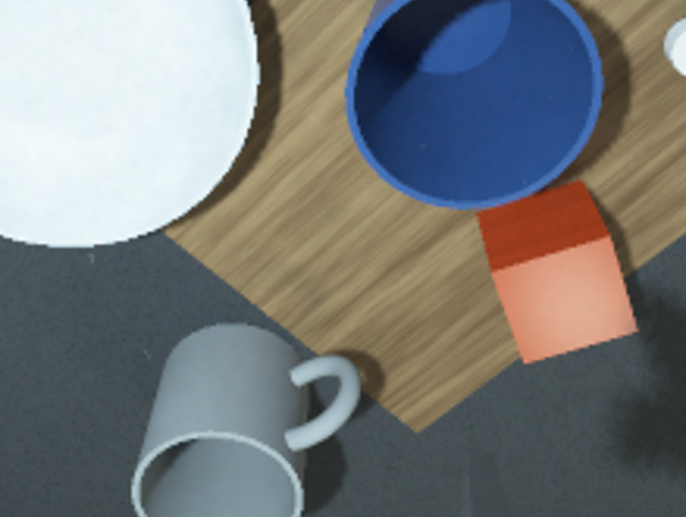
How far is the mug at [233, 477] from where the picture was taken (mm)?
494
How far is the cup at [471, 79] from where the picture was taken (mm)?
395
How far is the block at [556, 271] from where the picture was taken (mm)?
401
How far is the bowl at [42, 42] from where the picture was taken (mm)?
397
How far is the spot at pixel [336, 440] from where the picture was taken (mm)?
522
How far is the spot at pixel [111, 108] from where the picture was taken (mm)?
413
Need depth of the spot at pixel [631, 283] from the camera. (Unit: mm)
467
